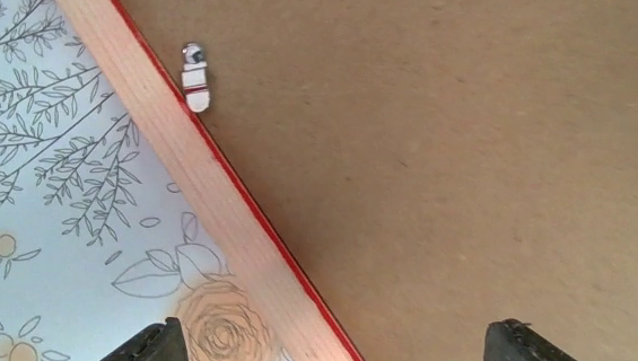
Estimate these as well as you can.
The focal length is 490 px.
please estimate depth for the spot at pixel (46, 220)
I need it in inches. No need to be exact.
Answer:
Approximately 7 in.
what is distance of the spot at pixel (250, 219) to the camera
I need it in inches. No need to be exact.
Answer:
Approximately 6 in.
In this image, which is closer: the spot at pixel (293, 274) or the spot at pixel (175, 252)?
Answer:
The spot at pixel (293, 274).
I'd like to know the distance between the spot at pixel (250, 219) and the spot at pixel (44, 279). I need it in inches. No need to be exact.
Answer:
Approximately 3 in.
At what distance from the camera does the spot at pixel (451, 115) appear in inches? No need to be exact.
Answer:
Approximately 6 in.
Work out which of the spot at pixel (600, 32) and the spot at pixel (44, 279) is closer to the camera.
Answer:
The spot at pixel (600, 32).
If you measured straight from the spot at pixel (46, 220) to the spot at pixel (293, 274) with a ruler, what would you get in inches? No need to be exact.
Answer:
Approximately 4 in.
